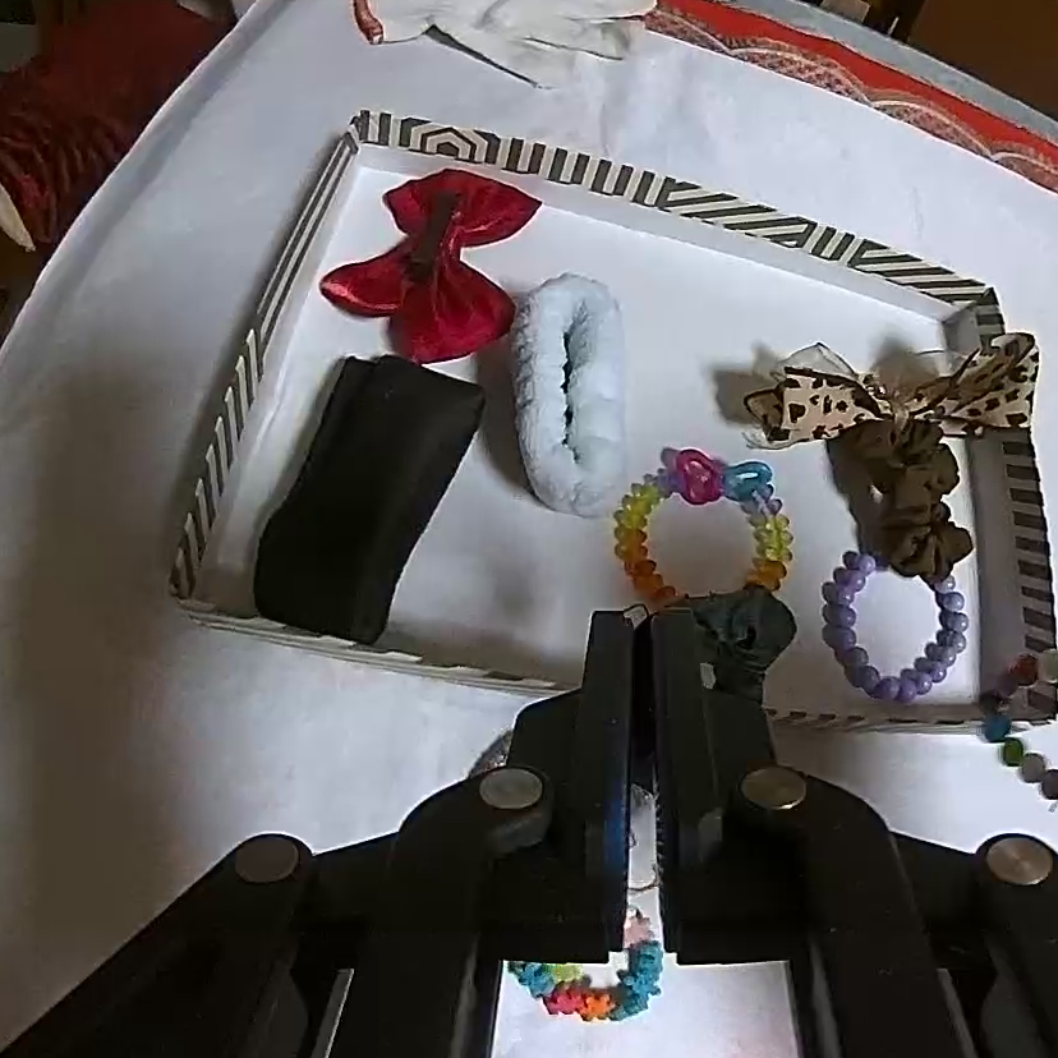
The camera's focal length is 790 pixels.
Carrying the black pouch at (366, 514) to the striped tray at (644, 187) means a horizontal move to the right in the frame.
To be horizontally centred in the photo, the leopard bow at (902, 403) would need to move left.
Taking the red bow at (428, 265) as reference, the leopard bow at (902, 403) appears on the right side in the photo.
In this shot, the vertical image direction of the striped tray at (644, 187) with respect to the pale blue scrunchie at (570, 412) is up.
